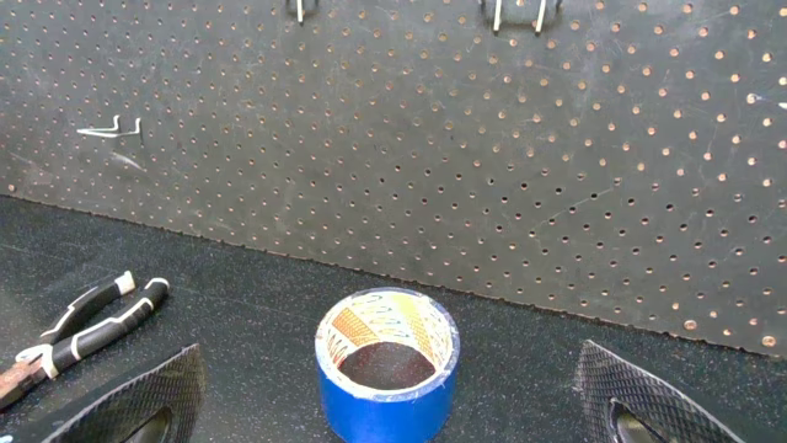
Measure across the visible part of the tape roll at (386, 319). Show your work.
True span ≈ 7.9 cm
Edge pixels: (317, 365), (456, 365)
Apparent span = 456 − 317 = 139 px
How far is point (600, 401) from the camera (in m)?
0.087
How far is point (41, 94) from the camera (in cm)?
42.7
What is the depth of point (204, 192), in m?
0.409
